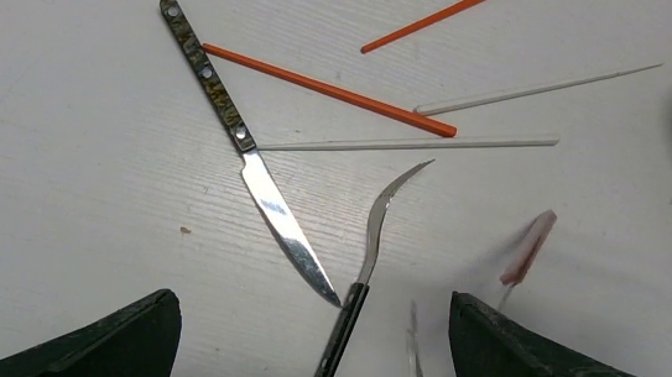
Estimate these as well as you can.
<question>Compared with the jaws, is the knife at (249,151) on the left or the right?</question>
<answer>left</answer>
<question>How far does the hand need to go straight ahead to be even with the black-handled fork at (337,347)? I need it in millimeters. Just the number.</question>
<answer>70</answer>
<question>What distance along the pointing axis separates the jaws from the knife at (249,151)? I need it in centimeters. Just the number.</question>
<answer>17</answer>
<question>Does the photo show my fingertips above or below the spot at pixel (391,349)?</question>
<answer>above</answer>
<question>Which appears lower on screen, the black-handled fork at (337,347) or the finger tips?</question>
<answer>the black-handled fork at (337,347)</answer>
